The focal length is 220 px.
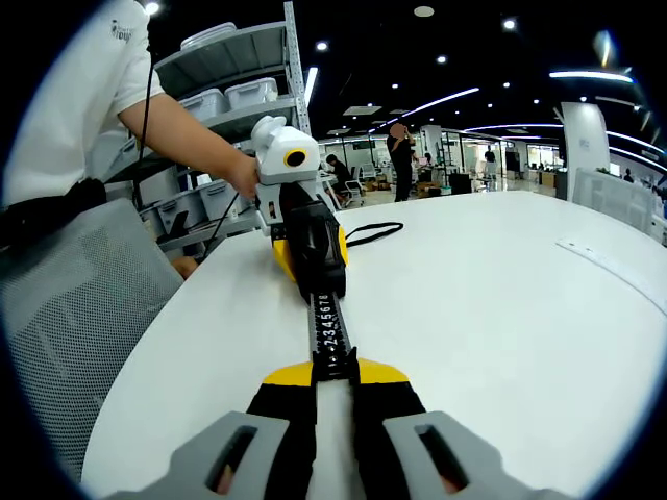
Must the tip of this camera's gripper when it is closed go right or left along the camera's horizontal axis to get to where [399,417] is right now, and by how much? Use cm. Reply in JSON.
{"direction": "right", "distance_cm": 1.7}

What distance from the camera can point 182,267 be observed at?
2.669ft

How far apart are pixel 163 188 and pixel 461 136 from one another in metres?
6.419

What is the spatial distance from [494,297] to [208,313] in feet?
0.917

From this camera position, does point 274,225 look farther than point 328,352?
Yes

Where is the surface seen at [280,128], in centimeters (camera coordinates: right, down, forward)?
(-6.6, -15.1, 22.1)

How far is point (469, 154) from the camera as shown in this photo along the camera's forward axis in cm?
464.0

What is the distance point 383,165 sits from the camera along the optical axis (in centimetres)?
527.5

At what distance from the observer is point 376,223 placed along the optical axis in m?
0.423

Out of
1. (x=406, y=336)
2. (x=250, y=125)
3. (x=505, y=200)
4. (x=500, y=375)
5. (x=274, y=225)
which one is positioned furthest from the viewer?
(x=250, y=125)

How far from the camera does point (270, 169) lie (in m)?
0.231

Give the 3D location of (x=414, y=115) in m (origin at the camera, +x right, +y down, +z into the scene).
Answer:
(2.054, -3.795, 4.725)

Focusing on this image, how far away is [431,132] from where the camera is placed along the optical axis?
4726mm

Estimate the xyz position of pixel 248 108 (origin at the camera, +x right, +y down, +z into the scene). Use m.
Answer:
(-0.404, -0.678, 0.779)

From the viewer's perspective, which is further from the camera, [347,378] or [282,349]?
[282,349]

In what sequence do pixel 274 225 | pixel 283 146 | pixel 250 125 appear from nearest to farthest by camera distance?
1. pixel 283 146
2. pixel 274 225
3. pixel 250 125

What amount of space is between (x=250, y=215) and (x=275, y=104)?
0.570m

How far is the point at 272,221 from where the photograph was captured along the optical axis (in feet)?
0.812

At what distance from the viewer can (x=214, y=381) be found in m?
0.117

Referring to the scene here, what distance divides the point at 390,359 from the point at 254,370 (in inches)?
3.55

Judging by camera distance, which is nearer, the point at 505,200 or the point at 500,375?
the point at 500,375

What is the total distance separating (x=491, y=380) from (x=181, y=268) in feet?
3.505

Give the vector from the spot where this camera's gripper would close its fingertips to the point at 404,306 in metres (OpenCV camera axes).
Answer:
(0.052, -0.021, 0.047)

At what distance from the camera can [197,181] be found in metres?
2.356

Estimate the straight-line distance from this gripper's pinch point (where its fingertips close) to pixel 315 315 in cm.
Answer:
4.3

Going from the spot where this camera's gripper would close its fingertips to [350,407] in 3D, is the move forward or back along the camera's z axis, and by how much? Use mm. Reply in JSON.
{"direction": "back", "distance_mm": 28}

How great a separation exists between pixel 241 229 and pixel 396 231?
0.854 meters
